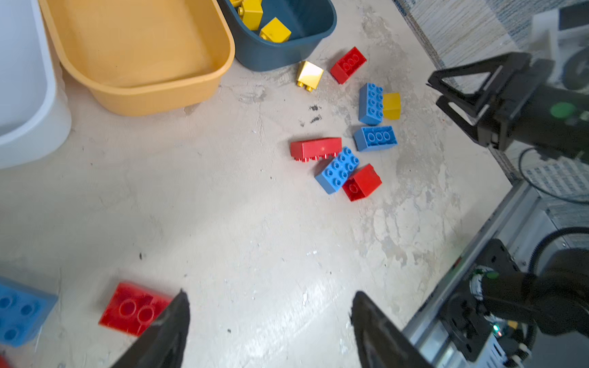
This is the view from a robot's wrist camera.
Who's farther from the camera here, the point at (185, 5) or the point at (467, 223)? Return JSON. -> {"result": "point at (467, 223)"}
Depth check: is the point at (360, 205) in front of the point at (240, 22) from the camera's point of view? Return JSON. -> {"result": false}
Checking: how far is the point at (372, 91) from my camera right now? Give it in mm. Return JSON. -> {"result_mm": 397}
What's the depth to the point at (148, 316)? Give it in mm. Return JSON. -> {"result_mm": 197}
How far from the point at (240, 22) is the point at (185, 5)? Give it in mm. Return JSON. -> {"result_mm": 110}
